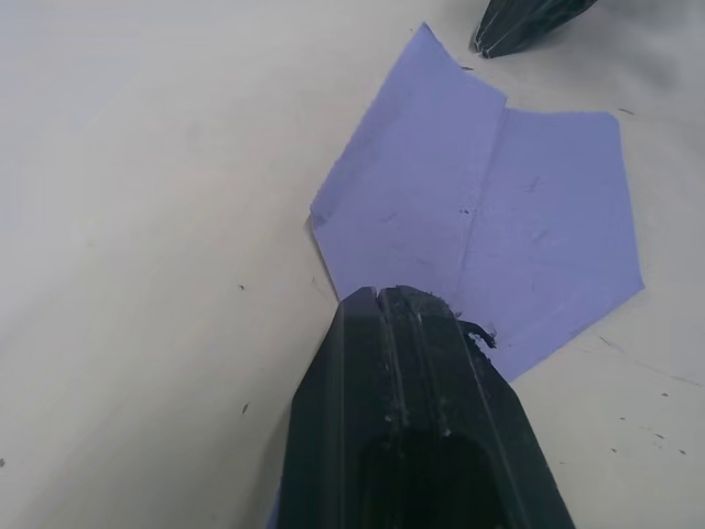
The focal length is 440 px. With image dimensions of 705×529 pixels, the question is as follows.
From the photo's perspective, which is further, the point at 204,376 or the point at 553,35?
the point at 553,35

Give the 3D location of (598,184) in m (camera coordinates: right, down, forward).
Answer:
(0.070, -0.022, 0.122)

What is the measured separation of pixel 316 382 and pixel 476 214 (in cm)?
6.5

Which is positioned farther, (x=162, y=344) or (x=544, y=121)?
(x=544, y=121)

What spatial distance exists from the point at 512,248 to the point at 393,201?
32mm

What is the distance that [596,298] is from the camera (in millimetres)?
105

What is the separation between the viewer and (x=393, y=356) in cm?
6.4

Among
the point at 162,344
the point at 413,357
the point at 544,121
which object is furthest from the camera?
the point at 544,121

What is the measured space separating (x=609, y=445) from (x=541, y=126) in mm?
89

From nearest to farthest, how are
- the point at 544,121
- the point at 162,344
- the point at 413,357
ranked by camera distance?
1. the point at 413,357
2. the point at 162,344
3. the point at 544,121

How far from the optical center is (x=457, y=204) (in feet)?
0.364

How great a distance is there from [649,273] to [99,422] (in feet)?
0.432

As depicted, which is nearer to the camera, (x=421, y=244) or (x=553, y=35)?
(x=421, y=244)

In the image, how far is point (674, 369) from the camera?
107 mm

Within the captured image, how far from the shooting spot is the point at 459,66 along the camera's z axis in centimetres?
14.8

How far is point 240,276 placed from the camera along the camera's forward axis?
0.324ft

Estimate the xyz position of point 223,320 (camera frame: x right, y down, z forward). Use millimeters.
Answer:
(-27, 12, 90)

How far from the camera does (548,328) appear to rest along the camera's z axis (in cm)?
10.0

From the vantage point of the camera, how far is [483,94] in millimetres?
132

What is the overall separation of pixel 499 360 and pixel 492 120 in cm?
7.2

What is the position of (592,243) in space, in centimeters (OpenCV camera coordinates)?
(6.2, -0.5, 11.2)

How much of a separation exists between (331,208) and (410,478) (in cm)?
6.9

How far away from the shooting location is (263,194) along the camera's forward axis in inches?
4.46
